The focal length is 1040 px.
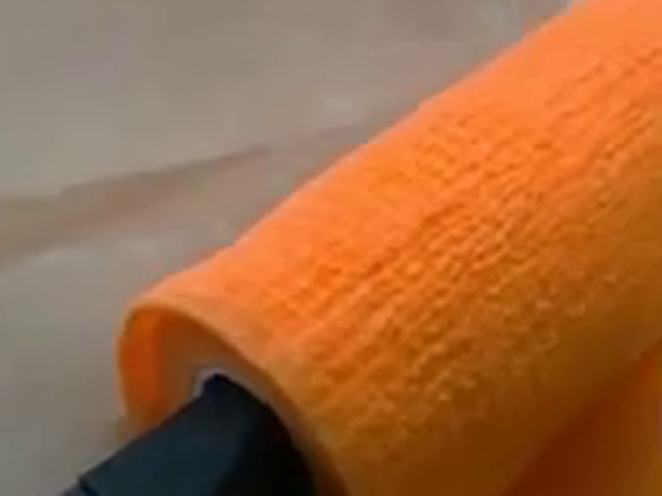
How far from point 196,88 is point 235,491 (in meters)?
0.071

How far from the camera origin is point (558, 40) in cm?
12.4

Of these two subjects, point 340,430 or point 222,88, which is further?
point 222,88

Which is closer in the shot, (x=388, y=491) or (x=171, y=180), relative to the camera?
(x=388, y=491)

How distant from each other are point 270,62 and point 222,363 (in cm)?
6.1

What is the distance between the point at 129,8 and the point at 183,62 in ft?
0.033

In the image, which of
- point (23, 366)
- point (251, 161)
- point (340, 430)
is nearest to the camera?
point (340, 430)

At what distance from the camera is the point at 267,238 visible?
9.9cm

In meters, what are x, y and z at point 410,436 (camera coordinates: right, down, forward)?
(0.007, 0.016, 0.091)

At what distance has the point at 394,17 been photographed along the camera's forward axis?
155 millimetres

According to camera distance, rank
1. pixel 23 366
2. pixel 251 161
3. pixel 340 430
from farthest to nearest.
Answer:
pixel 251 161 > pixel 23 366 > pixel 340 430

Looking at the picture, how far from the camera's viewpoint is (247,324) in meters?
0.090

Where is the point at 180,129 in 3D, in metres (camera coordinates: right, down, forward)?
(-0.019, -0.015, 0.132)

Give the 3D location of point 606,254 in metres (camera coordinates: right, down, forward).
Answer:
(0.029, 0.001, 0.106)

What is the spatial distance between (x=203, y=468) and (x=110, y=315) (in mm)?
46

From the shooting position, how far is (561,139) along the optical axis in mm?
110

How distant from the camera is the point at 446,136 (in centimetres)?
10.8

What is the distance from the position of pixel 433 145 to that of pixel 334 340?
0.027 m

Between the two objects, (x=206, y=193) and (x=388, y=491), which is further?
(x=206, y=193)

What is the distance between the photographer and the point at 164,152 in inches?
5.13

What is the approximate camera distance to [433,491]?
9.3cm

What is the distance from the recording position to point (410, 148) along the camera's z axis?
0.352 feet

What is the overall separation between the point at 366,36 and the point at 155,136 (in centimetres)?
3.8
